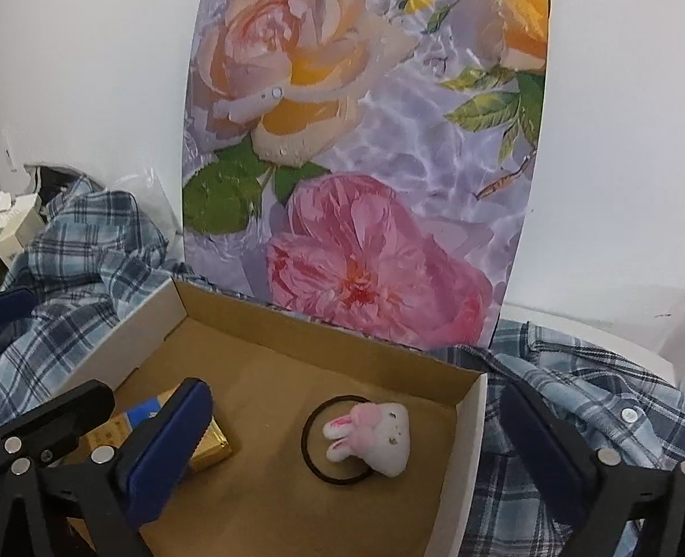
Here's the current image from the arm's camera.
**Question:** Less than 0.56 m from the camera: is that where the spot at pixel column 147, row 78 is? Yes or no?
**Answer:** yes

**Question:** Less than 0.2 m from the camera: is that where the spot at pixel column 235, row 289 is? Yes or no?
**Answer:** no

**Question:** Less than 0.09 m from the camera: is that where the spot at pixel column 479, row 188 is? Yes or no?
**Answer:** no

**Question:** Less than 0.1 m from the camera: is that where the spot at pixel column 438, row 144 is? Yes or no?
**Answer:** no

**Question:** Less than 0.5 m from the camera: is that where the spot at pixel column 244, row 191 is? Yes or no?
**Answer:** yes

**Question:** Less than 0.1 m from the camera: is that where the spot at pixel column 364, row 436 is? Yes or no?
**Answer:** no

